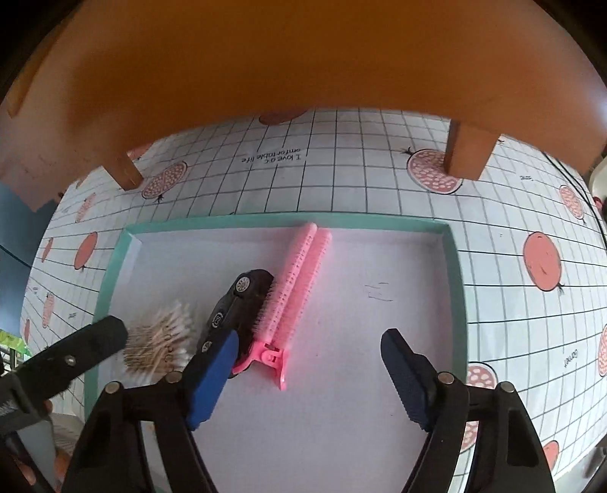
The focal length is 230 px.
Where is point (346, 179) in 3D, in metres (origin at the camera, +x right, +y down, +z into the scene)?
(0.044, -0.079, 0.225)

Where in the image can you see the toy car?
(237,303)

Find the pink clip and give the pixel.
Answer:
[294, 300]

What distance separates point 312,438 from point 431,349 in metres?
0.102

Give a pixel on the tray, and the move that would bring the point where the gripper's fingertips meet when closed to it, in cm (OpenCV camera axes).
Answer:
(453, 266), offset (11.0, -3.1, 1.9)

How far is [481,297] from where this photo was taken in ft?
0.475

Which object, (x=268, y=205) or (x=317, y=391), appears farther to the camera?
(x=268, y=205)

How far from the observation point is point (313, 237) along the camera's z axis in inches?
6.74

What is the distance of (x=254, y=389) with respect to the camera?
143mm

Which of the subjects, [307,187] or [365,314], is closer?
[365,314]

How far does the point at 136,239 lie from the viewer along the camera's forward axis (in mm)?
199

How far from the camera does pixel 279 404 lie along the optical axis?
0.450 ft

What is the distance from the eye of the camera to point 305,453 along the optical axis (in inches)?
4.63

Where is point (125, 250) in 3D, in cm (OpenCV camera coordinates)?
(-18.1, -0.8, 18.9)

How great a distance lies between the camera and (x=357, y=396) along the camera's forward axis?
0.134 metres

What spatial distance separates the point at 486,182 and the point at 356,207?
0.523ft

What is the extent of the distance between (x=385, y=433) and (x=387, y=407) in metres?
0.020

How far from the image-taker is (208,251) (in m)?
0.194

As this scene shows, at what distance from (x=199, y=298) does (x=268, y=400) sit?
95mm
